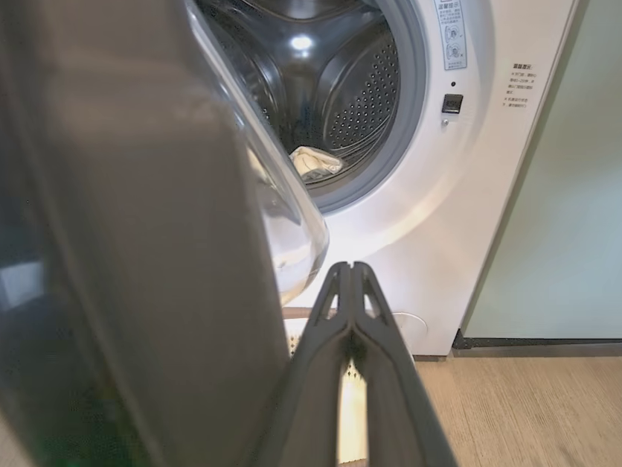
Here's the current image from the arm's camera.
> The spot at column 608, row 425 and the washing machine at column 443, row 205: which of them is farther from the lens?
spot at column 608, row 425
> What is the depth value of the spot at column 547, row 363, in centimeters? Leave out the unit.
68.0
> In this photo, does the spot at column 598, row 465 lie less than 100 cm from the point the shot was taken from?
Yes
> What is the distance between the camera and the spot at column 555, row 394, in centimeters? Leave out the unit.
62.2
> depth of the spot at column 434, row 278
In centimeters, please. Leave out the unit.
55.1
